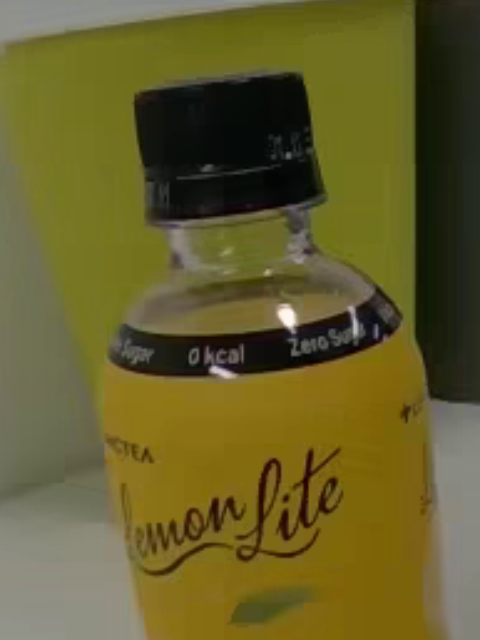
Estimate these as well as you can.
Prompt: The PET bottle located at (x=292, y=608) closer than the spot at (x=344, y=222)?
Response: yes

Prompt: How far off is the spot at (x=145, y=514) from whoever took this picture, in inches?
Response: approx. 6.8 inches

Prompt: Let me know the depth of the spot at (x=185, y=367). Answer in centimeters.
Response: approx. 16.5 centimeters

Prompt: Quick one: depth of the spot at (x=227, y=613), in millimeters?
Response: approx. 170 millimeters

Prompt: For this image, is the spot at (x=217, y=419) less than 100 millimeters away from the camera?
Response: no

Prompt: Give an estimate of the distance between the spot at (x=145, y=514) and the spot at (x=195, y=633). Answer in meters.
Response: approx. 0.024 meters

